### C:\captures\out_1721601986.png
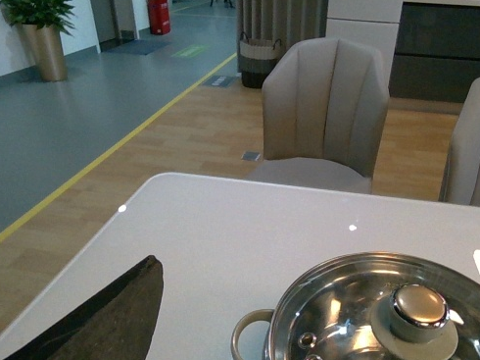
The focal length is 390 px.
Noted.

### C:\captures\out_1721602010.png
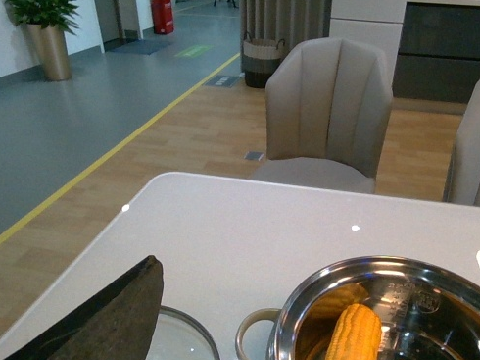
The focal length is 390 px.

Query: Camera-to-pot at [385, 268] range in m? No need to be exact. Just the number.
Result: 0.42
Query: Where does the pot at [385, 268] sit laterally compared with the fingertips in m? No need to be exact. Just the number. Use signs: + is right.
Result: 0.10
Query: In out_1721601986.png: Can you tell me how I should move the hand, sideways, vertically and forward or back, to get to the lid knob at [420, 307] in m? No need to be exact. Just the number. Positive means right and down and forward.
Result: (0.10, 0.16, 0.14)
